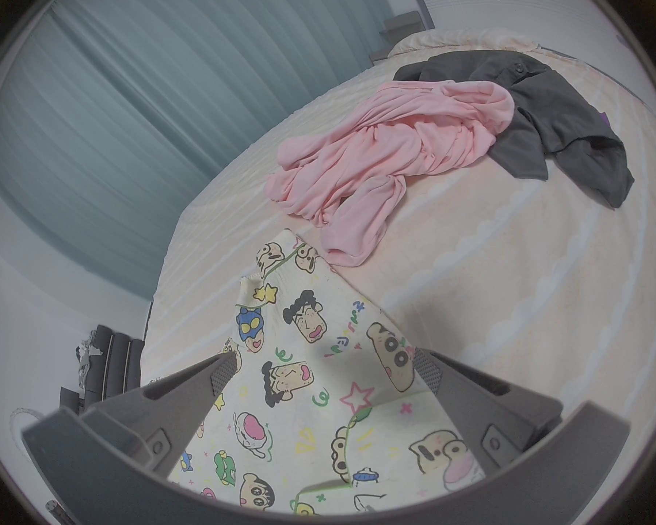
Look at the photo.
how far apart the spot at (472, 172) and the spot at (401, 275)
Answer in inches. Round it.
6 in
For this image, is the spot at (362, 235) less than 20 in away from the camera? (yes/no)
Yes
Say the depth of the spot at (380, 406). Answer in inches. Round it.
4 in
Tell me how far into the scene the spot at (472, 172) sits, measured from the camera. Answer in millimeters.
182 mm
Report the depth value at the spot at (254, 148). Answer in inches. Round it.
29 in
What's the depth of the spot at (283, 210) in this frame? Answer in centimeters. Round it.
30 cm
